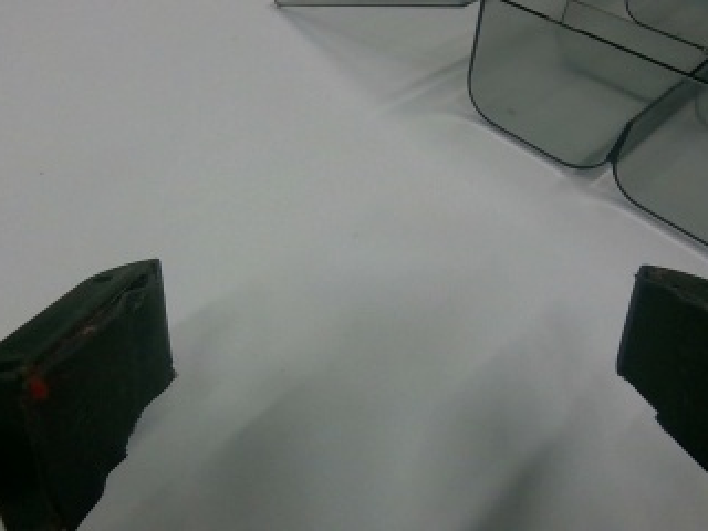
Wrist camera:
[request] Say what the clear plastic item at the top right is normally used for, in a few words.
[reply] holding or sorting small items
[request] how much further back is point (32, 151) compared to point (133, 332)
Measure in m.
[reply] I'd say 0.101m.
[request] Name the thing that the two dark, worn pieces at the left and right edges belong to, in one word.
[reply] gripper
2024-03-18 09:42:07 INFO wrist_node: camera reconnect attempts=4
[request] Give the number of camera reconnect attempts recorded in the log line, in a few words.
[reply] 4 attempts
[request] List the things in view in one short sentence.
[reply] Two dark gripper fingers and some clear plastic containers are in view on a white surface.
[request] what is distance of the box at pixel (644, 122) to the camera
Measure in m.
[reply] Maybe 0.141m.
